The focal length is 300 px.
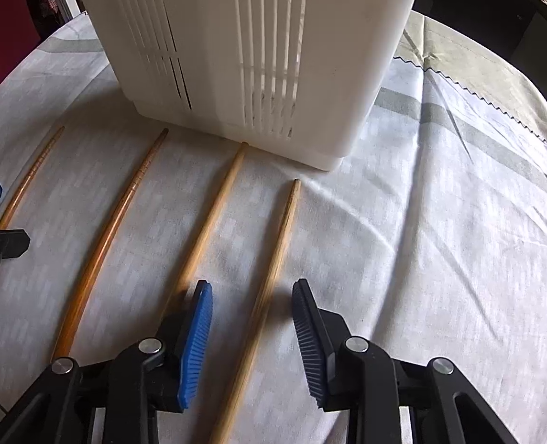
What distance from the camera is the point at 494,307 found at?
0.421 ft

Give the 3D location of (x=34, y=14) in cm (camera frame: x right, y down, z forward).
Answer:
(-139.0, -125.9, 96.8)

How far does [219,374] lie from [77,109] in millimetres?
199

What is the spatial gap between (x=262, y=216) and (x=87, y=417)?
113 millimetres

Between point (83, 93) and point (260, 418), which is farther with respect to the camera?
point (83, 93)

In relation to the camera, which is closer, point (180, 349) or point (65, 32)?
point (180, 349)

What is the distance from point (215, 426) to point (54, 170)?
0.572 feet

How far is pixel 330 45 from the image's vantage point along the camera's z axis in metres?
0.082

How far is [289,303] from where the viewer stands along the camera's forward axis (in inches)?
5.01

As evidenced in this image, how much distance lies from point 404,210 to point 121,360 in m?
0.145

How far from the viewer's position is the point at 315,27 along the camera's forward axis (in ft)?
0.253

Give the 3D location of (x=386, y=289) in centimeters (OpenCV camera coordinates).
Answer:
(5.4, 3.2, 13.1)

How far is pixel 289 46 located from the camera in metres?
0.088

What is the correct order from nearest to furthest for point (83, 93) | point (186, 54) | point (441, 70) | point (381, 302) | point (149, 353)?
point (149, 353)
point (186, 54)
point (381, 302)
point (83, 93)
point (441, 70)

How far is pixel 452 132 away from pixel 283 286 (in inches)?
6.26

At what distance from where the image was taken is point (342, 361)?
0.077 metres

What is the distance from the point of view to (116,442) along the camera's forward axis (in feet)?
0.138

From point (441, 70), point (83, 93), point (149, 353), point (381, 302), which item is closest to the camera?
point (149, 353)

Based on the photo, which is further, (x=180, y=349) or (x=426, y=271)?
(x=426, y=271)

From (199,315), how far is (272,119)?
89 mm

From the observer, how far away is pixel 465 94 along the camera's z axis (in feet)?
0.641

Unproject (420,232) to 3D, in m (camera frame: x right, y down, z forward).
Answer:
(0.078, 0.006, 0.143)

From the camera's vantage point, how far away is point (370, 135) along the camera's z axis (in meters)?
0.167
